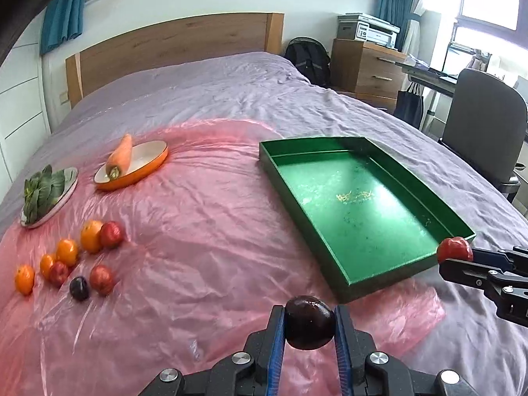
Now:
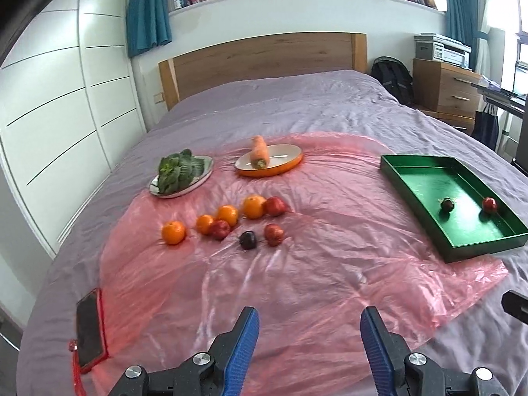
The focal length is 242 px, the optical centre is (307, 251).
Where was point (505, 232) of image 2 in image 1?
[439, 236]
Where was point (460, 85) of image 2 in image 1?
[383, 64]
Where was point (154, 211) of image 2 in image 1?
[15, 249]
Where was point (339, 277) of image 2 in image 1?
[166, 349]
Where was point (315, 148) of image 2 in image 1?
[186, 141]
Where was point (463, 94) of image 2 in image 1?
[386, 74]
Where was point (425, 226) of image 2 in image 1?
[310, 244]
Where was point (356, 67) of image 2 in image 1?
[269, 48]
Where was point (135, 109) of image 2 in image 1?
[41, 112]
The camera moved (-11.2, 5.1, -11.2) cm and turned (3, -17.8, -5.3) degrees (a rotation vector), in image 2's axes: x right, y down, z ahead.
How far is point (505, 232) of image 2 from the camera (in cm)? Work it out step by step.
Same point in image 1: (439, 236)
Lens distortion: too large to triangulate
Depth: about 35.2 cm
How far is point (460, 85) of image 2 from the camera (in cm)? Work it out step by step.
Same point in image 1: (383, 64)
Lens distortion: too large to triangulate
Depth: about 124.1 cm
